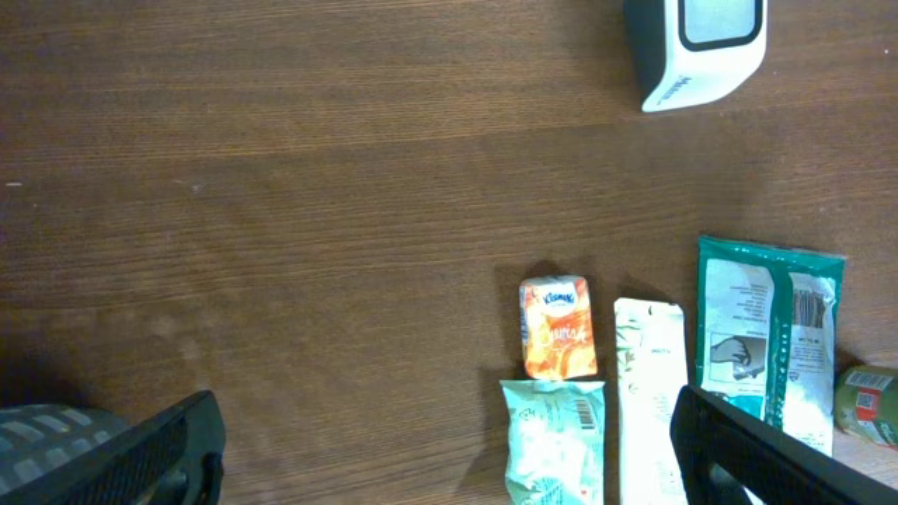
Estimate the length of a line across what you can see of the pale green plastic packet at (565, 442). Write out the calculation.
Physical size ≈ 6.9 cm
Endpoints: (510, 442), (602, 442)
Size in pixels = 602 − 510 = 92 px
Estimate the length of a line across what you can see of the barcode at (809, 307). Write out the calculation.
Physical size ≈ 3.0 cm
Endpoints: (809, 291), (809, 326)
Size in pixels = 326 − 291 = 35 px
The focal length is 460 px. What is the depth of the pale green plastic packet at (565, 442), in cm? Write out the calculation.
Distance = focal length × physical size / size in pixels = 460 × 6.9 / 92 = 34.5 cm
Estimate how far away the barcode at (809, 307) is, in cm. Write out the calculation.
Distance = focal length × physical size / size in pixels = 460 × 3.0 / 35 = 39.4 cm
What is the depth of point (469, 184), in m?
0.38
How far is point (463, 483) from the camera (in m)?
0.36
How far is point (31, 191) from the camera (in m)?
0.34
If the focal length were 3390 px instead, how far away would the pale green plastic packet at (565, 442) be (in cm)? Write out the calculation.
Distance = focal length × physical size / size in pixels = 3390 × 6.9 / 92 = 254.2 cm
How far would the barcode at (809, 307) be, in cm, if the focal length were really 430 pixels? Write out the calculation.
Distance = focal length × physical size / size in pixels = 430 × 3.0 / 35 = 36.9 cm
